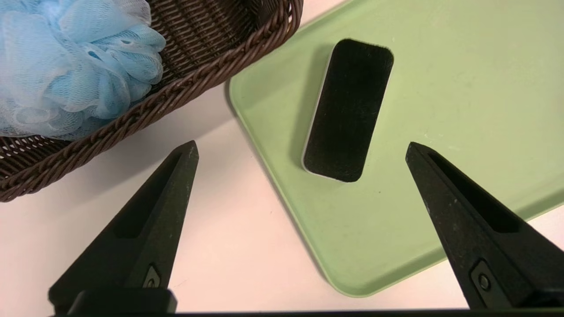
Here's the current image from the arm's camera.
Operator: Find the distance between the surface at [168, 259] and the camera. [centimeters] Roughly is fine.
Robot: 9 cm or so.
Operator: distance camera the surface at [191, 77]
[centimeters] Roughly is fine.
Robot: I'd estimate 20 cm.
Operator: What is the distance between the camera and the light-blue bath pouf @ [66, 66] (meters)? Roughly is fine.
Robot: The light-blue bath pouf @ [66, 66] sits about 0.19 m away.
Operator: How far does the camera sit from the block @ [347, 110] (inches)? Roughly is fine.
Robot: I'd estimate 10 in.
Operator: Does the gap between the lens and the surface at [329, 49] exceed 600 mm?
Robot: no
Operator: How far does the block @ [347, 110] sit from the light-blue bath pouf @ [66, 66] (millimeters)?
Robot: Around 219 mm, point to point.
